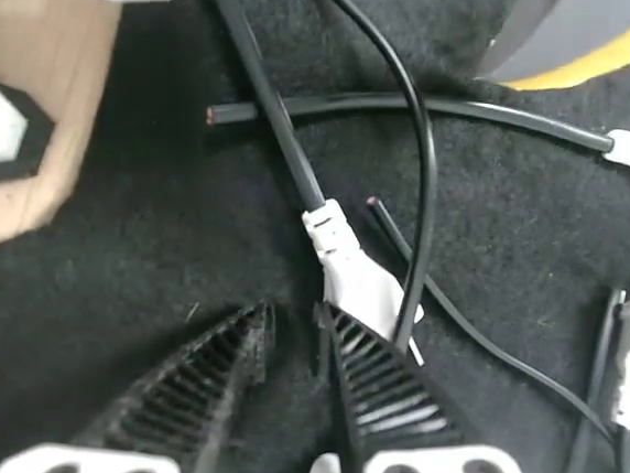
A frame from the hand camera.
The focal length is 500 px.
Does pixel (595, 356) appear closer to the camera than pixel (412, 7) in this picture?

no

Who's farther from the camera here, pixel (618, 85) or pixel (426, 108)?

pixel (618, 85)

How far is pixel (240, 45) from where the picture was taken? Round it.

approx. 0.11 m

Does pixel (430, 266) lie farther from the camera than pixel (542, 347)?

no

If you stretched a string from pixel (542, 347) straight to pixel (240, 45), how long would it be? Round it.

approx. 0.14 m

